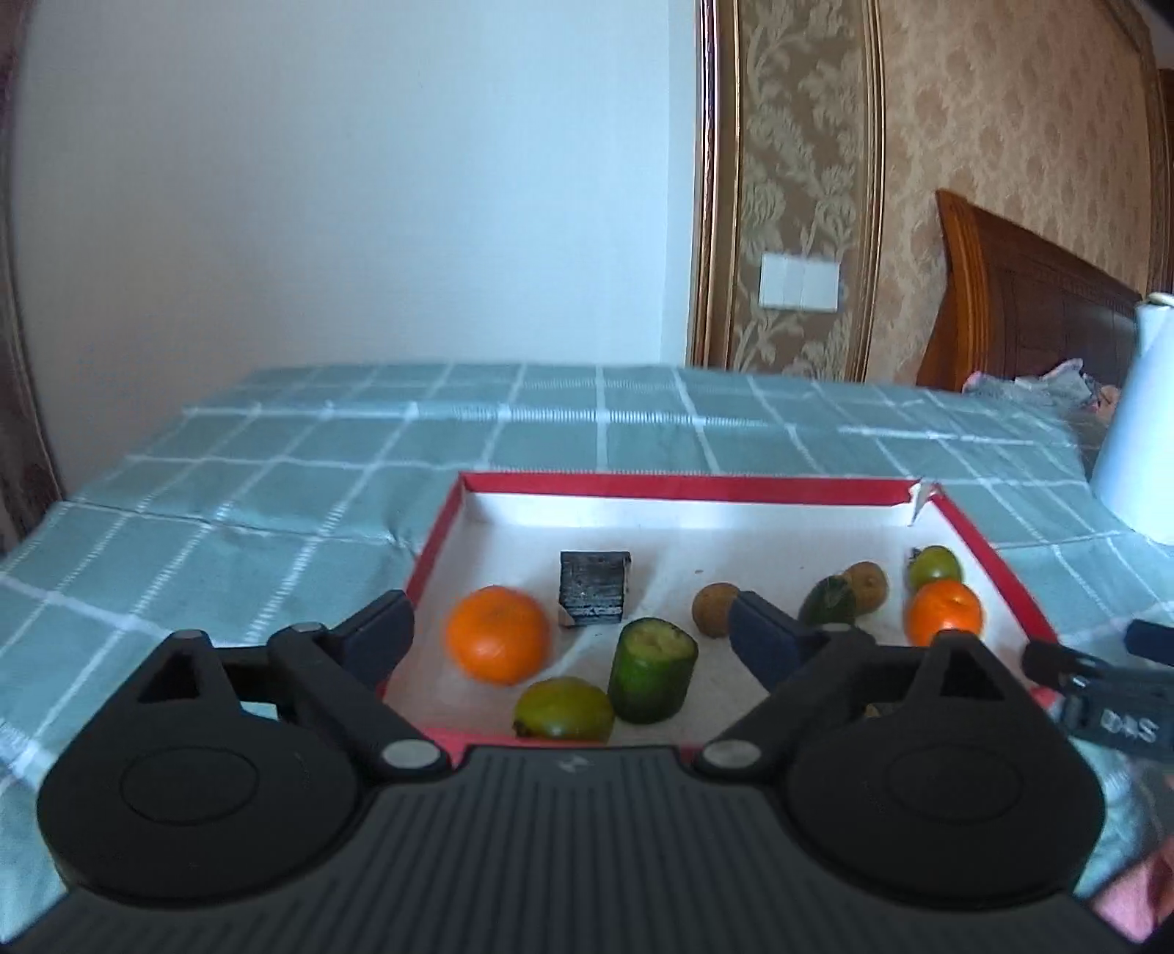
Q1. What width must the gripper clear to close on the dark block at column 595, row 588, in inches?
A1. About 1.2 in.

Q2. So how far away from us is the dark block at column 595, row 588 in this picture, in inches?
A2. About 9.4 in.

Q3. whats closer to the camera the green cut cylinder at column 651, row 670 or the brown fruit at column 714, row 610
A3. The green cut cylinder.

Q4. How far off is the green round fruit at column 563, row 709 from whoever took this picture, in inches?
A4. About 7.0 in.

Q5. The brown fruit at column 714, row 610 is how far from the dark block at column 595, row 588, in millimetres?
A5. About 56 mm.

